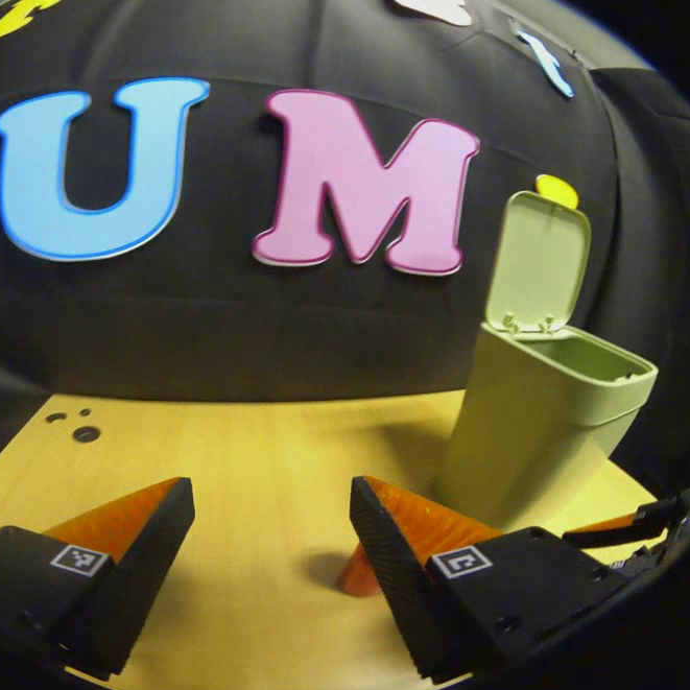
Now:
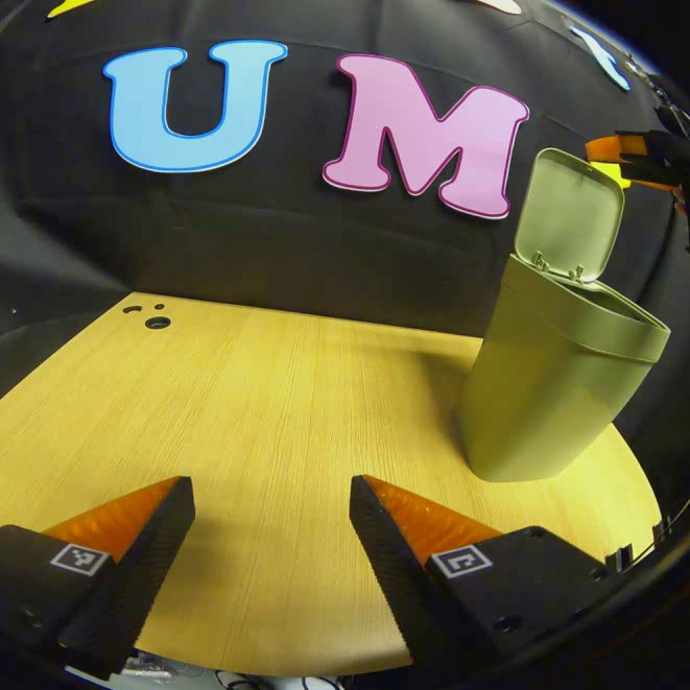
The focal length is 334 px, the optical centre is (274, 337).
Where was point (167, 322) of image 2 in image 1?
[97, 431]
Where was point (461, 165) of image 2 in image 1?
[410, 218]
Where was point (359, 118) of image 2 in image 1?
[294, 173]
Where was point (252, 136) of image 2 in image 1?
[167, 206]
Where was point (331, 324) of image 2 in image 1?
[278, 411]
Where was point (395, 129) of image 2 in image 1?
[335, 184]
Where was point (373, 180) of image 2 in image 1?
[312, 250]
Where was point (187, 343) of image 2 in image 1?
[124, 461]
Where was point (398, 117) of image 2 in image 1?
[338, 167]
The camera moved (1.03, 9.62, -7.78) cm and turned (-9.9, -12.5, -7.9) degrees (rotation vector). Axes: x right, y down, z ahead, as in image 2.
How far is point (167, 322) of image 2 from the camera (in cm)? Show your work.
In image 1: (97, 431)
Lens distortion: too large to triangulate
Estimated depth ≈ 67.7 cm
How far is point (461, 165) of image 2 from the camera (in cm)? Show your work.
In image 1: (410, 218)
Lens distortion: too large to triangulate
Estimated depth ≈ 44.4 cm
